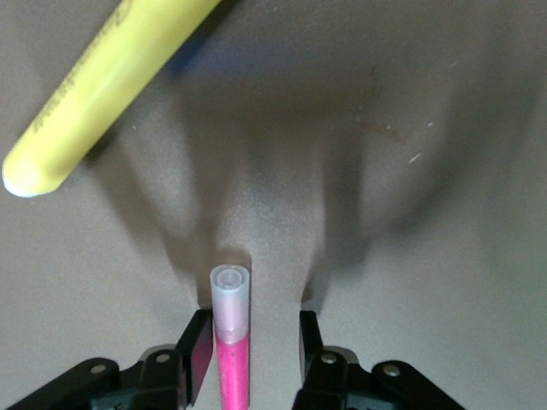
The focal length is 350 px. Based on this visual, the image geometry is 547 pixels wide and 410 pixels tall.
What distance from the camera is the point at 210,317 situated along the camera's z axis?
0.157 metres

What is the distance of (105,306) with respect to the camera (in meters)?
0.158

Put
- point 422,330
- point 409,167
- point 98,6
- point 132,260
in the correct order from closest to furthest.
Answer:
point 98,6
point 409,167
point 132,260
point 422,330

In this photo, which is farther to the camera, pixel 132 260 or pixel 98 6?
pixel 132 260

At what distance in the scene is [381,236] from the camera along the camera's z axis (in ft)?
0.430

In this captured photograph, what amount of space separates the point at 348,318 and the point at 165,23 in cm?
13.7

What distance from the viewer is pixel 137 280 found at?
0.148 meters

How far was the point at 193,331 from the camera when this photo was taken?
13.9 cm

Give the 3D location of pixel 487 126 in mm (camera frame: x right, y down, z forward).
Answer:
(65, -24, 105)

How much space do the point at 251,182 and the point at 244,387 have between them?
0.393ft

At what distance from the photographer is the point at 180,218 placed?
5.03 inches

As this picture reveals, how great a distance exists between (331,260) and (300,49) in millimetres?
80

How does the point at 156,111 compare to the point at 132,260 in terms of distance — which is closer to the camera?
the point at 156,111

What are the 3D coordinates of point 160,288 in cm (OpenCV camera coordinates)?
(-4.9, 3.6, 15.0)

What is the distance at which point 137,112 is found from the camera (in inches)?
4.12

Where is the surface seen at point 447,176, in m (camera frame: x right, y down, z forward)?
(0.058, -0.009, 0.116)

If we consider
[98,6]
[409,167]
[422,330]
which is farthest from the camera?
[422,330]

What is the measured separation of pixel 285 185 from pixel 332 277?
49 millimetres

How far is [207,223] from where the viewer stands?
0.423 feet

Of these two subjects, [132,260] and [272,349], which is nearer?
[132,260]

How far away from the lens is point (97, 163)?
0.115 m

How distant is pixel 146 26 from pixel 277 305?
118 millimetres

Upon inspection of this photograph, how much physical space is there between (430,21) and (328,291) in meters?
0.105
